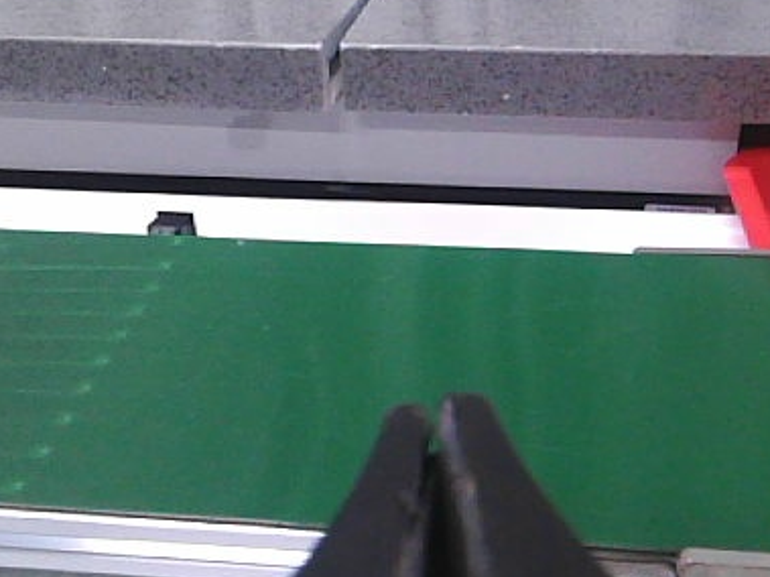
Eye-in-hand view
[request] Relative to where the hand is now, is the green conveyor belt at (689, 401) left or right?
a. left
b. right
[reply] b.
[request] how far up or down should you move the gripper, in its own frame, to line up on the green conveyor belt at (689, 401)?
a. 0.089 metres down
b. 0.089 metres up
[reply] a.
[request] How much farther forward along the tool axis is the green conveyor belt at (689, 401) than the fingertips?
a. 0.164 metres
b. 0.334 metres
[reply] a.
